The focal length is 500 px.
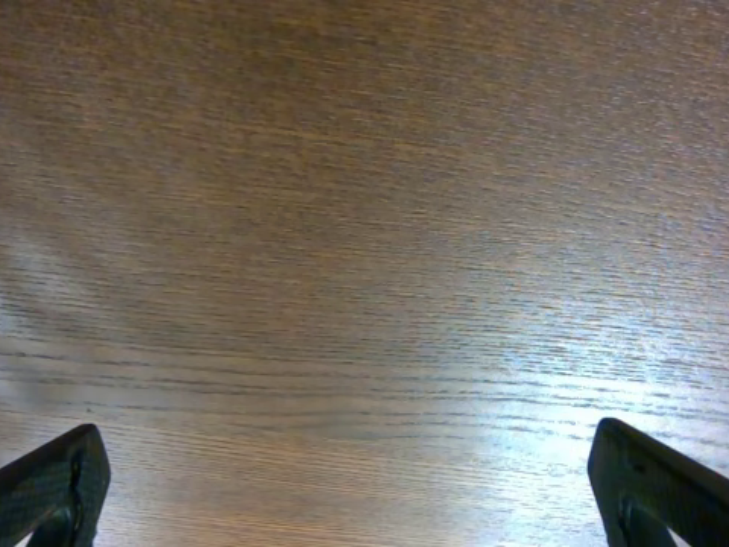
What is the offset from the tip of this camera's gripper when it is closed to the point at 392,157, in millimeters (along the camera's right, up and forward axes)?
(12, 70, 58)

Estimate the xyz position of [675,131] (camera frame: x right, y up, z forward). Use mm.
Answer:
(94, 43, 151)

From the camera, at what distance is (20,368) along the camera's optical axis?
184 millimetres

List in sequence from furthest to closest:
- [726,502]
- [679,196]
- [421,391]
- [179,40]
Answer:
[421,391], [679,196], [179,40], [726,502]

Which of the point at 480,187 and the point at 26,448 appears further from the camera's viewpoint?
the point at 26,448

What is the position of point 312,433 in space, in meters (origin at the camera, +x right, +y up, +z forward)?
(-0.021, -0.065, 0.198)

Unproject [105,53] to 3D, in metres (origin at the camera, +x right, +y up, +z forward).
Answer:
(-0.075, 0.063, 0.139)

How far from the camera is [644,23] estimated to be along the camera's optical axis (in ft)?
0.453

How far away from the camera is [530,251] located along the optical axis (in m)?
0.166

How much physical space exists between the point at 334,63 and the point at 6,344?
0.157m

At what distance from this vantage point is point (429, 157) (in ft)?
0.502

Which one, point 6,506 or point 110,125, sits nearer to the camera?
point 6,506

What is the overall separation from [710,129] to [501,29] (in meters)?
0.072

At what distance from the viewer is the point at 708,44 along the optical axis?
0.462ft

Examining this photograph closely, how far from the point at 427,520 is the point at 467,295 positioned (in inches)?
4.45

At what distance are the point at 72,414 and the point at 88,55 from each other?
0.446ft

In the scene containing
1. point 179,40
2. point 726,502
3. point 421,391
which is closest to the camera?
point 726,502

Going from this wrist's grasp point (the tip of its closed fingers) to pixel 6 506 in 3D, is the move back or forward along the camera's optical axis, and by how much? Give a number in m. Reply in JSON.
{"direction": "back", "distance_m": 0.028}

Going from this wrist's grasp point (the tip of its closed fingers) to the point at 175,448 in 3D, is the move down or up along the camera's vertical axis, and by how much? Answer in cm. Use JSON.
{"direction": "down", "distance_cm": 3.9}

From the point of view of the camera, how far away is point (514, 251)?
0.546ft

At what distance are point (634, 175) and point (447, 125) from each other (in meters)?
0.062

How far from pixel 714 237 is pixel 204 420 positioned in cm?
19.6

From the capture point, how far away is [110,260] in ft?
0.545

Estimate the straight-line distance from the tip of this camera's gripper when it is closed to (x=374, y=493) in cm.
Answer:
13.2

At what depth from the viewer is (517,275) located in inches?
6.70

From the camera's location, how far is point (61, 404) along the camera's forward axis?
19.1 centimetres

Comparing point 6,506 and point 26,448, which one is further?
point 26,448
